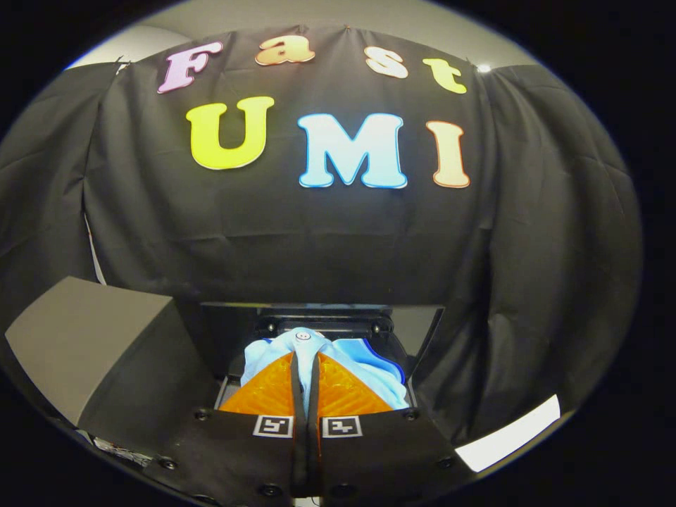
Q: Which is further into the scene, the surface at [208, 386] or the surface at [335, 168]?
A: The surface at [335, 168]
Q: What distance separates the surface at [480, 181] from the surface at [208, 386] (inches)?
A: 44.3 inches
Q: distance from camera to the surface at [480, 181] (inches)?
A: 29.0 inches
Q: Looking at this photo, what's the depth of the surface at [137, 317] (inches)?
A: 8.9 inches
Q: how far is the surface at [465, 144] from the surface at [137, 317] in real life
[inches]
A: 42.4 inches
Q: What's the camera's distance to the surface at [465, 144] (inches)?
A: 26.9 inches
